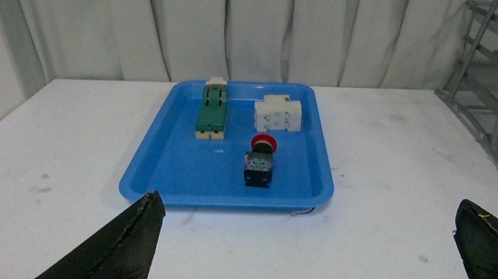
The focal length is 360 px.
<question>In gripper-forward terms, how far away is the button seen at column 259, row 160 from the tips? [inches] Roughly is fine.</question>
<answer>12 in.</answer>
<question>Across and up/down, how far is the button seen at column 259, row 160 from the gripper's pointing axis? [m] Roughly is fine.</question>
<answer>Left 0.02 m, down 0.22 m.</answer>
